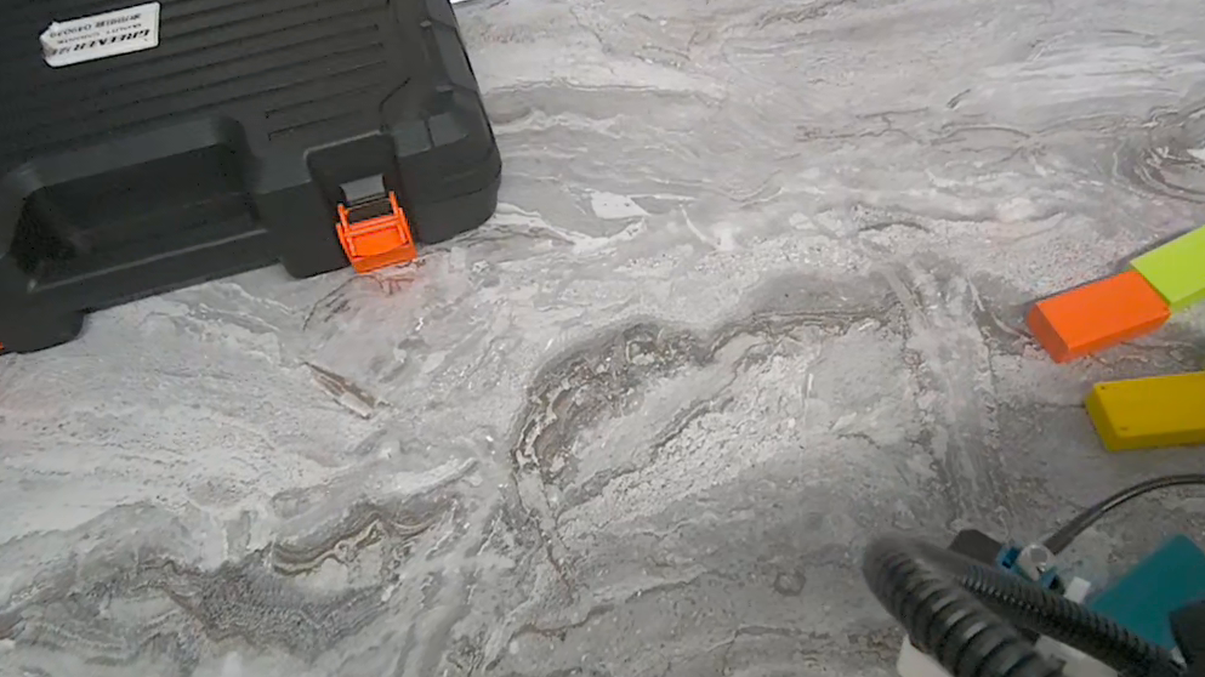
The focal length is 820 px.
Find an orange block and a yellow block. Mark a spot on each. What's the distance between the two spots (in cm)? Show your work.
Orange block: pixel (1112, 309), depth ≈ 41.3 cm
Yellow block: pixel (1160, 411), depth ≈ 38.1 cm
Gap across the image ≈ 4.8 cm
Depth gap = 41.3 − 38.1 = 3.2 cm
Straight-line distance = √(gap across the image² + depth gap²) = √(4.8² + 3.2²) = 5.8 cm
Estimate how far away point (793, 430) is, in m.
0.402
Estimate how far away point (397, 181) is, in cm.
43.1
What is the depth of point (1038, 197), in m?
0.472
